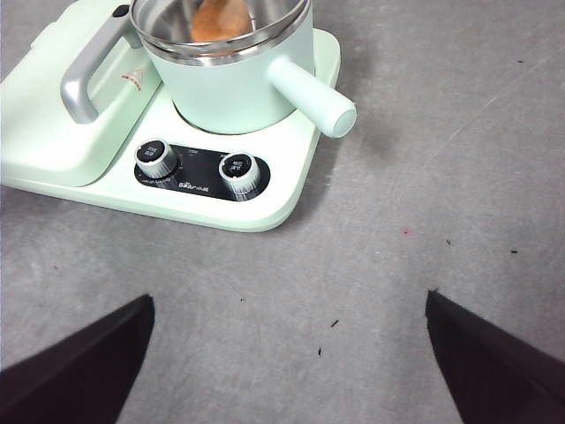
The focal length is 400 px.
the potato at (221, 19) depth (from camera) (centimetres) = 35
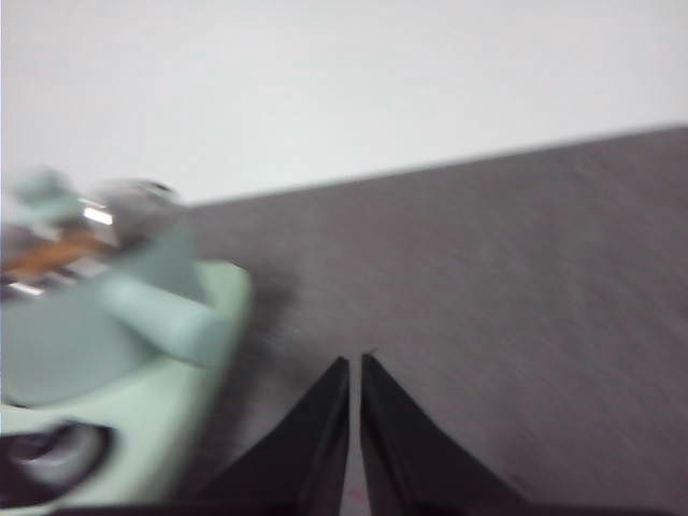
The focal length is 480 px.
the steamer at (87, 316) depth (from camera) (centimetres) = 28
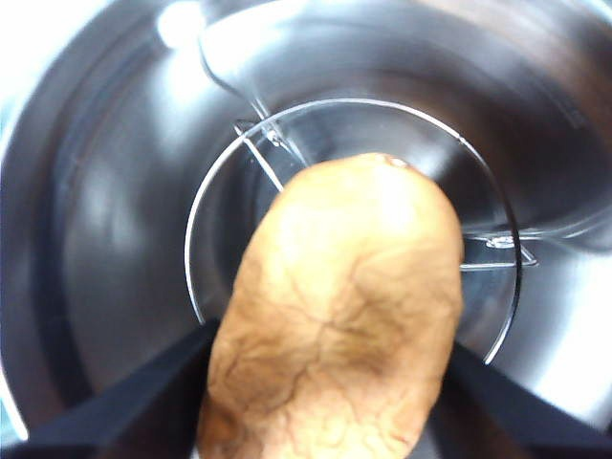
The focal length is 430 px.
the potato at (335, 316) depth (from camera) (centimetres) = 8
